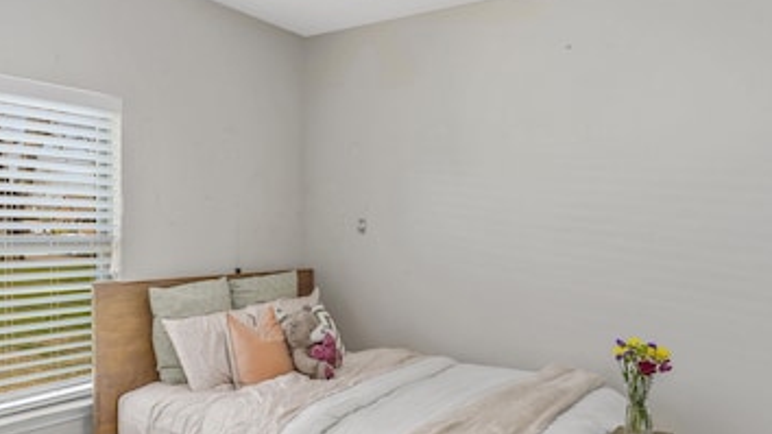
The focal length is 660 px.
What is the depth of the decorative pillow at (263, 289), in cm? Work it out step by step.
Opposite edges: (230, 293), (298, 283)
Actual size ≈ 40.6 cm
Size in the image = √((298 - 230)² + (293 - 283)²) = 69 px
Depth = focal length · actual size / size in the image = 660 · 40.6 / 69 = 388.3 cm
